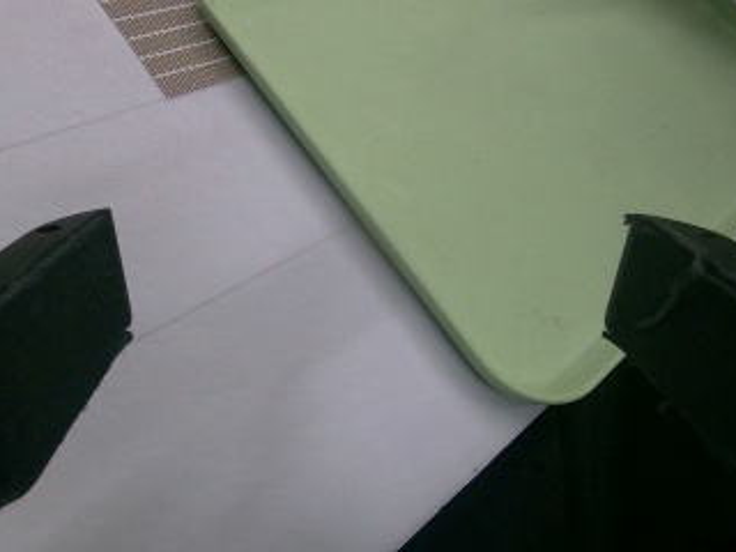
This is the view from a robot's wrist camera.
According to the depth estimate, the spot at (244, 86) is 9.1 in from the camera.
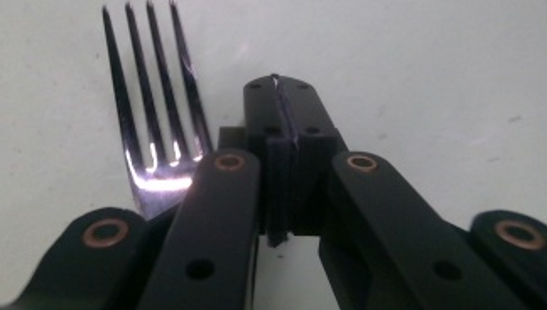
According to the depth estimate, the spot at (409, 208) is 2.7 in from the camera.
